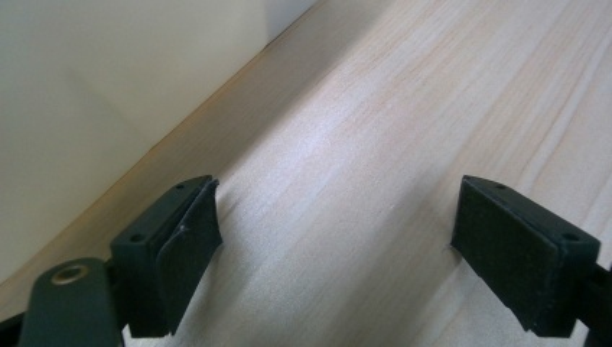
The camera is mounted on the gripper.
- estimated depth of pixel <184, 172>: 11 cm
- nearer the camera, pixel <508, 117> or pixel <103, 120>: pixel <103, 120>
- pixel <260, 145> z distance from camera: 11 cm
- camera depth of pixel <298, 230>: 10 cm
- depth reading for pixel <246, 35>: 11 cm
